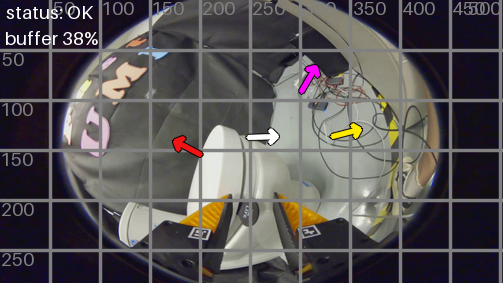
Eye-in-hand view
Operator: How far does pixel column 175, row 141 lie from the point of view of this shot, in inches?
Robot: 24.0 in
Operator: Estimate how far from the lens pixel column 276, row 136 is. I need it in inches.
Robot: 32.7 in
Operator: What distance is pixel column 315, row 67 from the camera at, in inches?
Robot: 26.2 in
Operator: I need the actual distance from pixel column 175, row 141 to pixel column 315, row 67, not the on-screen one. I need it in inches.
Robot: 41.7 in
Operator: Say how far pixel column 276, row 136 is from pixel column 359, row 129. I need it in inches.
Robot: 21.0 in
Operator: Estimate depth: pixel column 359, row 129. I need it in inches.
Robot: 14.3 in
